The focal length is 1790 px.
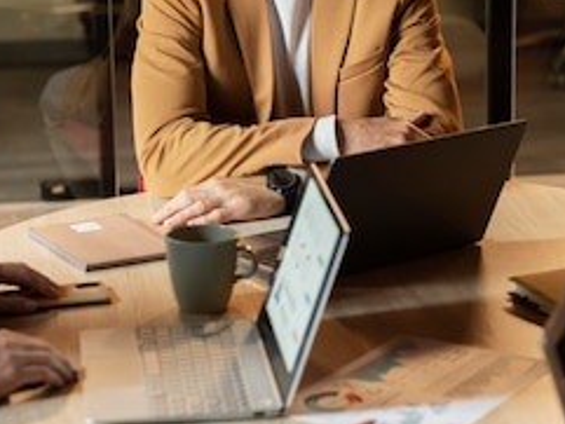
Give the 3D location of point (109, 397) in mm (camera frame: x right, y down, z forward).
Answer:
(-180, 192, 1870)

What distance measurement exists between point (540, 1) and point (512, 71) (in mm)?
516

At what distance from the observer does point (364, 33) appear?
2.96 metres

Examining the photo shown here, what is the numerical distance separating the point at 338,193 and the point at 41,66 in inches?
117

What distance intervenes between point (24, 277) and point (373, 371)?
509 mm

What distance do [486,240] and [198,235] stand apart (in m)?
0.49

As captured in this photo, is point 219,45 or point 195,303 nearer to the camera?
point 195,303

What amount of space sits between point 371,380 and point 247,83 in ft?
3.70

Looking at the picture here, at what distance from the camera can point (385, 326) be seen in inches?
82.9

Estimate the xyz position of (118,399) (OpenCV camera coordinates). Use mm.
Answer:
(-170, 194, 1863)

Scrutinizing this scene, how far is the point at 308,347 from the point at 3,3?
3327 mm

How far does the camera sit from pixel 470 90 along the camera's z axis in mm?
5212

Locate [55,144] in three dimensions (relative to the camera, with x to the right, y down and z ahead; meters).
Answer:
(-0.64, -0.19, 5.07)

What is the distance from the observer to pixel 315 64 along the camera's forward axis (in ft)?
9.74

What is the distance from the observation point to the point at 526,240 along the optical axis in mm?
2468

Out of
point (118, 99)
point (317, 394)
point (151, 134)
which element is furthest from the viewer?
point (118, 99)

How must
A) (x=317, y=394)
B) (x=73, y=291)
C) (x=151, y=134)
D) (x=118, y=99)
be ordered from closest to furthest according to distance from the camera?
(x=317, y=394) → (x=73, y=291) → (x=151, y=134) → (x=118, y=99)

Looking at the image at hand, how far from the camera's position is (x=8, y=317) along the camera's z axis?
2.20 m

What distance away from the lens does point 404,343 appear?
6.69 feet

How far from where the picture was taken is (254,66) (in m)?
2.95

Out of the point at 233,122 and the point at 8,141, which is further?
the point at 8,141

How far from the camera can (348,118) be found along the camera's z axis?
9.64ft
